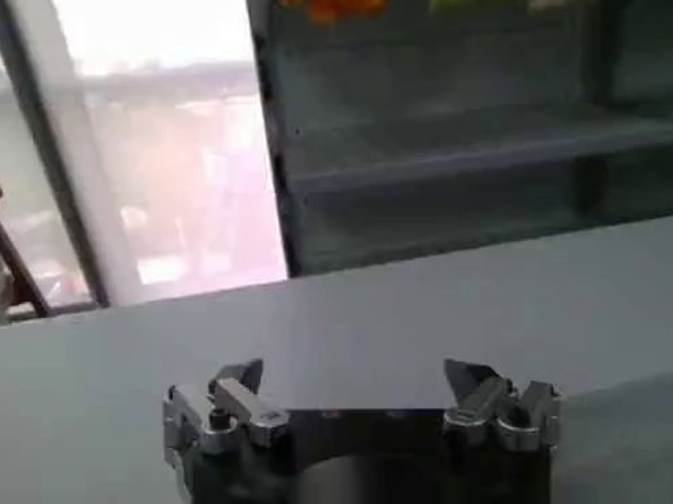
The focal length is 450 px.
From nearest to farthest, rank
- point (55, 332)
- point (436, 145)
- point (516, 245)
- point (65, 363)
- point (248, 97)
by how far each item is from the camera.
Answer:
point (65, 363), point (55, 332), point (516, 245), point (436, 145), point (248, 97)

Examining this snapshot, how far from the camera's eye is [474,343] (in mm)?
303

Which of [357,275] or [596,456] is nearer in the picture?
[596,456]

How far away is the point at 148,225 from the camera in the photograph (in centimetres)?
152.9

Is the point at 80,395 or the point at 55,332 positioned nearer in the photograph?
the point at 80,395

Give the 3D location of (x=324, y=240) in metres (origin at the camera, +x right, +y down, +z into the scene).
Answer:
(-0.038, -0.035, 1.362)

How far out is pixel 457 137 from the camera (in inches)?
42.04

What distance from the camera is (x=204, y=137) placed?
1425 millimetres

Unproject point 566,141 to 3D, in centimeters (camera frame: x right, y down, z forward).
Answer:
(49.4, -23.7, 97.9)

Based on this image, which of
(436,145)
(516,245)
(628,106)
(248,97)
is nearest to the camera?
(516,245)

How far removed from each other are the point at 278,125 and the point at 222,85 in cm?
28.2

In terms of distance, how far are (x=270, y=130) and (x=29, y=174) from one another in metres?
0.85

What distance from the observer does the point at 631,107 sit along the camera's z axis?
118.2 cm

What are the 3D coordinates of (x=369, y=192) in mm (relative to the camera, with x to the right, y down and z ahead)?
(95, -174, 1328)

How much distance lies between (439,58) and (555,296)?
3.466 ft

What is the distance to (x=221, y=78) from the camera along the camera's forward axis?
53.48 inches

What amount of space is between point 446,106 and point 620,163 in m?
0.50

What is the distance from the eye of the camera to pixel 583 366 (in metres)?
0.27

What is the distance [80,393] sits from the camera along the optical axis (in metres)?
0.29

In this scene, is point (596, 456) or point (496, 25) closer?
point (596, 456)

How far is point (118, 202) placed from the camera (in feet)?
4.88

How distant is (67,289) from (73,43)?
84.1 cm

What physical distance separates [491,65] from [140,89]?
3.366 feet
